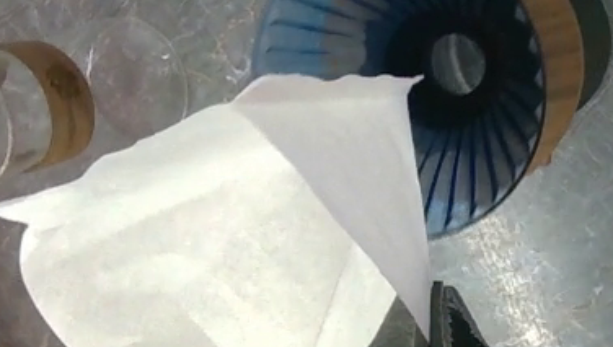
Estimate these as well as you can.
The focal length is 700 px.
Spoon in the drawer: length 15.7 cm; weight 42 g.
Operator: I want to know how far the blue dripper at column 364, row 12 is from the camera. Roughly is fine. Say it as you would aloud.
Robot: Nine inches.
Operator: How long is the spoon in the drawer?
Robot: The spoon in the drawer is 15.7 cm long.
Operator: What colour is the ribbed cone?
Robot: Blue
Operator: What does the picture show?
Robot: A white paper sheet with a folded edge is in front of a blue ribbed cone-shaped dripper on a grey marbled surface.
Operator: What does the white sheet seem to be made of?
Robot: It seems to be made of thin paper.
